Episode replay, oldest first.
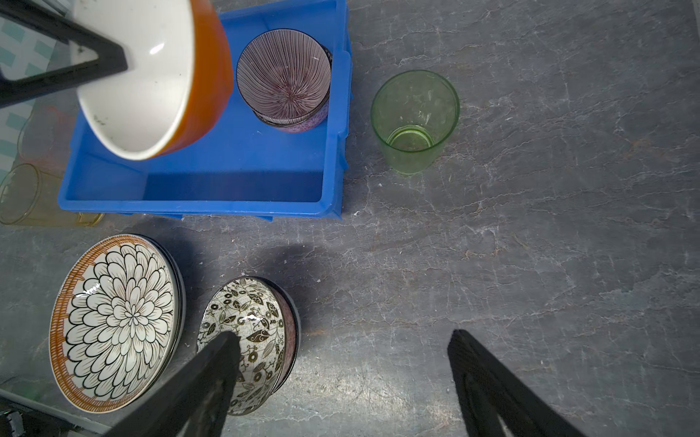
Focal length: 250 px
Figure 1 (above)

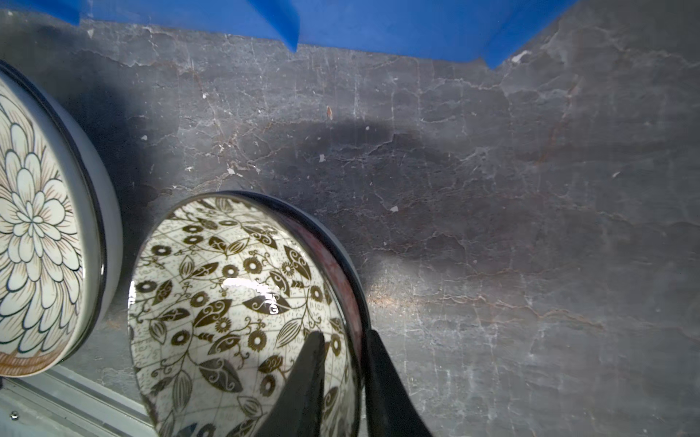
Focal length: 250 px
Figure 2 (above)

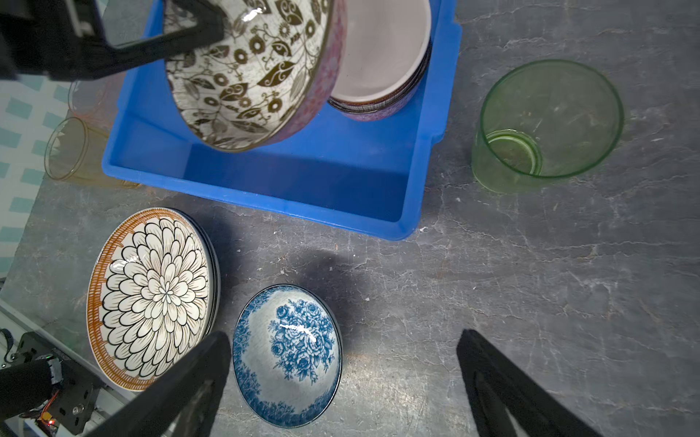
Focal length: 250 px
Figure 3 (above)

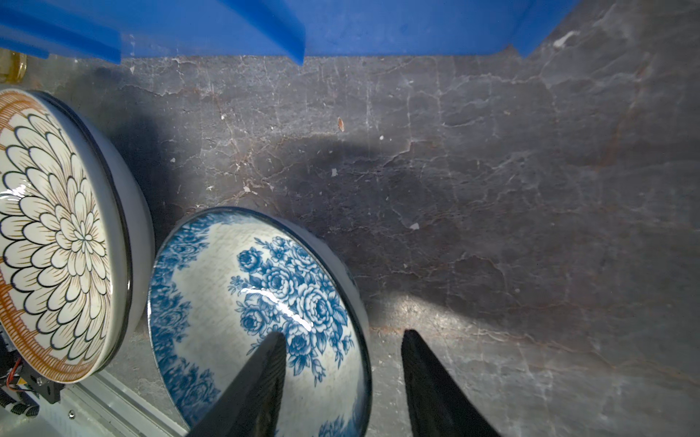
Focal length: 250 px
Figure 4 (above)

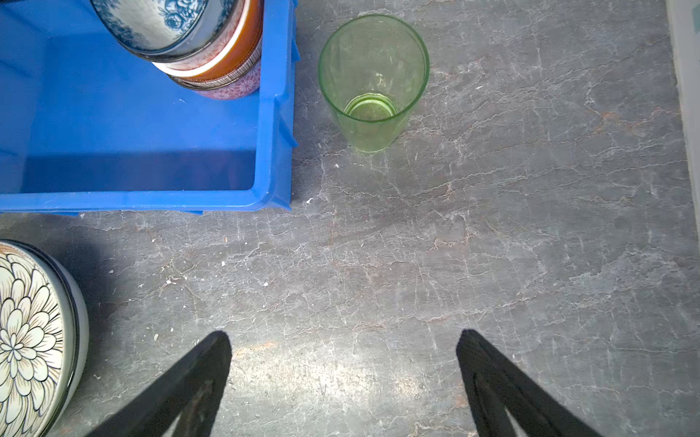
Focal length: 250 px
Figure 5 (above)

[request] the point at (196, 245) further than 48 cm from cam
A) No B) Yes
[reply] A
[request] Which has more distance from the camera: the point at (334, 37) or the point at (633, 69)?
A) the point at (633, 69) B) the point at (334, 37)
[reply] A
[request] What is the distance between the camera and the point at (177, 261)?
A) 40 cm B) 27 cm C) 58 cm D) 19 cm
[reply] B
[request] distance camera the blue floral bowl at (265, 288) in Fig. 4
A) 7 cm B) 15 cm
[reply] B
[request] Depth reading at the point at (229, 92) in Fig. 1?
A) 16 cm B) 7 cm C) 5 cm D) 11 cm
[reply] A
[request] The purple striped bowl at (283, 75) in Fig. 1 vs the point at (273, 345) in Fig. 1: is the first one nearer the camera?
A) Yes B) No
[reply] B
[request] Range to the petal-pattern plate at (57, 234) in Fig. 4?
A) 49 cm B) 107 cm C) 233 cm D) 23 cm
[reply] D
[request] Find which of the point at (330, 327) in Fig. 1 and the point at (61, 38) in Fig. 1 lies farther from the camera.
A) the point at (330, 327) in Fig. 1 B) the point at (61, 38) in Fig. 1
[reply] A
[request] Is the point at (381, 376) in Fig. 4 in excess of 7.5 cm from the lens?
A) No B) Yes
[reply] B
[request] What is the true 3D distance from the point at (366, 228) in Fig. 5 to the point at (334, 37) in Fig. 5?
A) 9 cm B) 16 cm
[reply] B
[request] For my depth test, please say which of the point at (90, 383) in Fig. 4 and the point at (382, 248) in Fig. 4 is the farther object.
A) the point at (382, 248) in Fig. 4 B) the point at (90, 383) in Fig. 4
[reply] B
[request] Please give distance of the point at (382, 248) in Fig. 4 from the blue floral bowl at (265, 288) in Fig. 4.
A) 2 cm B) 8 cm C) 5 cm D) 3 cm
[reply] B
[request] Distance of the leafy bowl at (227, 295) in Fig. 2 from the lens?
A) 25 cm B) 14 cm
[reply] B
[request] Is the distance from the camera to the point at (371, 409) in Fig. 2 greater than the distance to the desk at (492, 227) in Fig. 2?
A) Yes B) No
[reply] B
